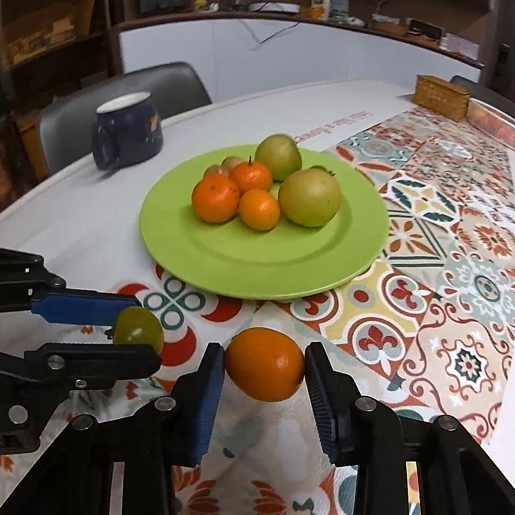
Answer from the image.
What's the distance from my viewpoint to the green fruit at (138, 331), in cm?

The camera is 11.7 cm from the green fruit at (138, 331).

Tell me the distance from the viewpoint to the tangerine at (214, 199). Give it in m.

0.217 m.

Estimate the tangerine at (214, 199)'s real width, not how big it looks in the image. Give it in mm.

The tangerine at (214, 199): about 40 mm.

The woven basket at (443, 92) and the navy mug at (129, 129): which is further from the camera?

The woven basket is farther.

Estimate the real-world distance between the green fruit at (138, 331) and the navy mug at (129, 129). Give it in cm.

The distance is about 29.2 cm.

